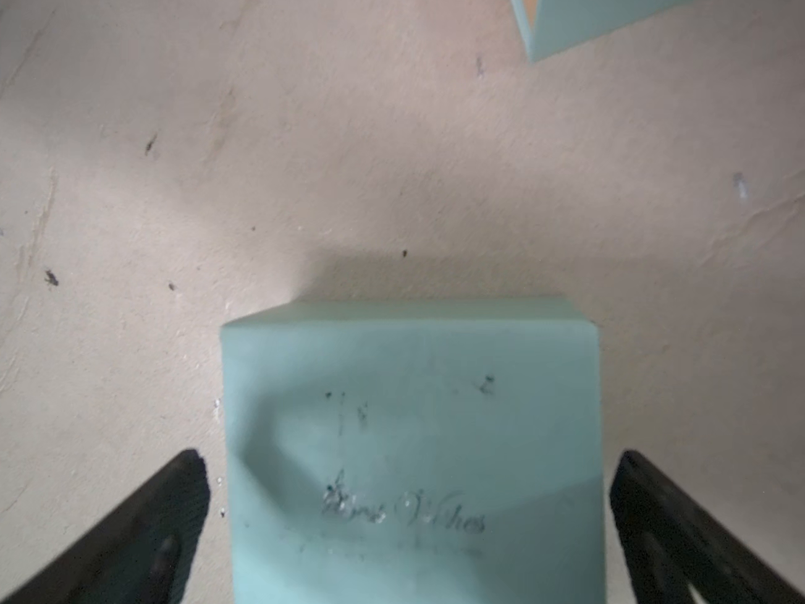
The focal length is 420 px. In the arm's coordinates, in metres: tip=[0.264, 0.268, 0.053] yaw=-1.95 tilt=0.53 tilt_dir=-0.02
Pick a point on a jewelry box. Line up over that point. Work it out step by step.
Jewelry box: at (414, 395)
Spot straight below the gripper: (411, 486)
Error right in the image ≈ 0.000 m
Error up in the image ≈ 0.019 m
Image right, in the arm's axes = (cos(yaw), sin(yaw)) = (cos(-1.95), sin(-1.95)) = (-0.370, -0.929)
Image up, in the arm's axes = (-sin(yaw), cos(yaw)) = (0.929, -0.370)
Move = error right × image right + error up × image up = 0.000 × (-0.370, -0.929) + 0.019 × (0.929, -0.370) = (0.018, -0.007) m
Target = tip + move = (0.264, 0.268) + (0.018, -0.007) = (0.282, 0.261) m
Length of the move = √(0.018² + (-0.007)²) = 0.019 m
Lined up before moving (within 0.02 m)? 0.019 < 0.02, so yes
